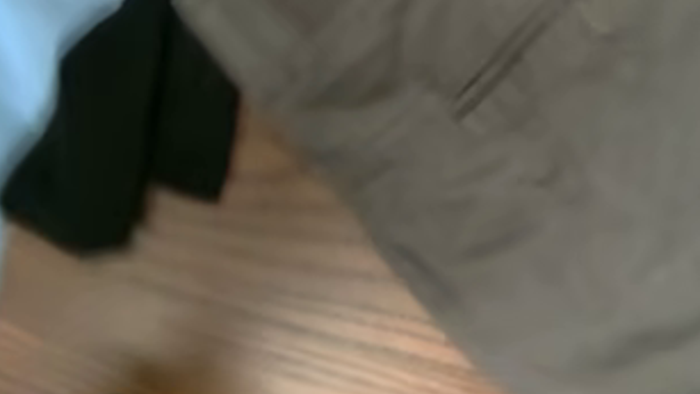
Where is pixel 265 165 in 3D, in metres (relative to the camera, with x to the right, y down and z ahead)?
(-0.033, -0.013, 0.298)

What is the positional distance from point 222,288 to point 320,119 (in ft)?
0.272

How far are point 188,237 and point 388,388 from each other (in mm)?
106

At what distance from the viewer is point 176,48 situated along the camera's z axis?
0.900 ft

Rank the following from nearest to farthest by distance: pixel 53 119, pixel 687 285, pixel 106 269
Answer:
pixel 53 119 < pixel 687 285 < pixel 106 269

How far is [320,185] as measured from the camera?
299 mm

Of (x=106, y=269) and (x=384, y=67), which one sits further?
(x=106, y=269)

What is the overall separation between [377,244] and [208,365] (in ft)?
0.300

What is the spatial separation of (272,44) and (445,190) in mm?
88

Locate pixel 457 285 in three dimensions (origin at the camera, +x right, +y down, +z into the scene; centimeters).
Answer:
(4.4, 3.6, 30.0)

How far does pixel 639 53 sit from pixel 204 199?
179 millimetres

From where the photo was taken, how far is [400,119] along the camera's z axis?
0.288m

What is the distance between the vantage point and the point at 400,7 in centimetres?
27.7

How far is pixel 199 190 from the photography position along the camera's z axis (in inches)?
11.59

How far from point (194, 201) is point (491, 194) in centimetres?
11.9

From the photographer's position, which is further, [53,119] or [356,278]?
[356,278]

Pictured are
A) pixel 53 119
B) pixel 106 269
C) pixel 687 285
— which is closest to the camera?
pixel 53 119

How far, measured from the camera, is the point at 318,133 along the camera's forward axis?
293mm

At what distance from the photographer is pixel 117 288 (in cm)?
31.8

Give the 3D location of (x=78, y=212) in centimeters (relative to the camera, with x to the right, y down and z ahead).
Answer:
(-9.9, 0.6, 28.3)

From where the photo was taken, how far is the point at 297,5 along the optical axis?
0.921ft

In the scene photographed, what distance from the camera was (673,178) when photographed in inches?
11.18
